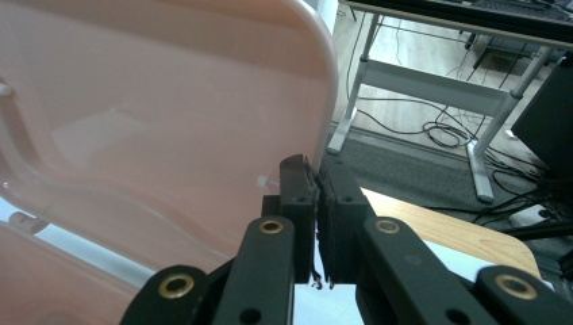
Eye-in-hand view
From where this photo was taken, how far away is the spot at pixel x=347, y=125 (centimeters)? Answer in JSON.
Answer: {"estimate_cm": 168.7}
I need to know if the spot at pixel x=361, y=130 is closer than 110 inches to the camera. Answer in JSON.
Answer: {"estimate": true}
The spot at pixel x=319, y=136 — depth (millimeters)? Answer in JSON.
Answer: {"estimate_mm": 112}
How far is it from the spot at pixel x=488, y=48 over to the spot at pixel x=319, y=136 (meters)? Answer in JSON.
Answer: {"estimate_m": 2.955}
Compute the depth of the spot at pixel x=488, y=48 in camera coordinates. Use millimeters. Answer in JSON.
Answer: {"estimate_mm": 2386}
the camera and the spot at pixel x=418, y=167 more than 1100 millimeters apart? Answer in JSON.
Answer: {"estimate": true}
